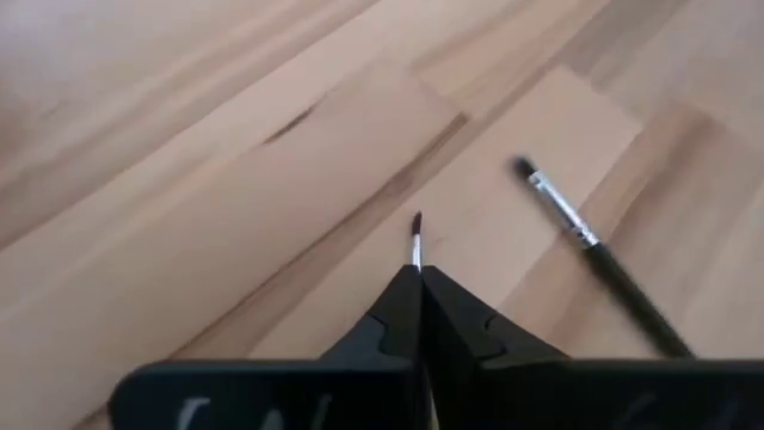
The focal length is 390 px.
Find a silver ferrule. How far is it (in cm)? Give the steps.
Pixel: (574, 225)
Endpoints: (532, 174), (591, 245)
Apparent span = √((591 − 532)² + (245 − 174)²) = 92 px
Real span ≈ 3.1 cm
Depth = focal length × real span ÷ apparent span = 390 × 3.1 ÷ 92 = 13.1 cm
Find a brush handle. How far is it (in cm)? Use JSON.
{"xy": [611, 274], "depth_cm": 12.7}
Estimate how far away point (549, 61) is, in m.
0.159
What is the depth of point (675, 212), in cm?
13.9
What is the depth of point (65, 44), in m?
0.135
